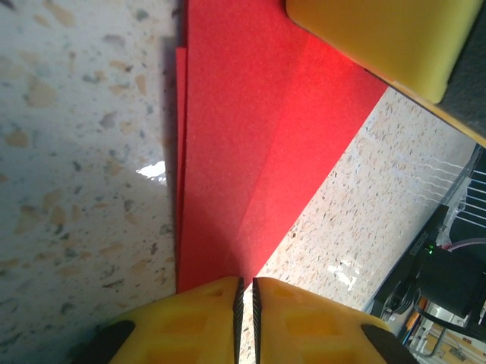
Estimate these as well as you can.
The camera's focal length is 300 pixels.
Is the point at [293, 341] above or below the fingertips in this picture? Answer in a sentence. In the picture, the point at [293, 341] is below the fingertips.
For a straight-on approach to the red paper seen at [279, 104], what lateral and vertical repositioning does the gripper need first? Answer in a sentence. The alignment correction needed for the red paper seen at [279, 104] in the gripper's own frame is 0.01 m to the right and 0.06 m up.
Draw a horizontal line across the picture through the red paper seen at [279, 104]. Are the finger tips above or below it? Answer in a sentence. The finger tips appear below the red paper seen at [279, 104] in the picture.
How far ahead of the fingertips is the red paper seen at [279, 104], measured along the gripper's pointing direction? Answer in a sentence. The along-axis distance from the fingertips to the red paper seen at [279, 104] works out to 0.01 m.
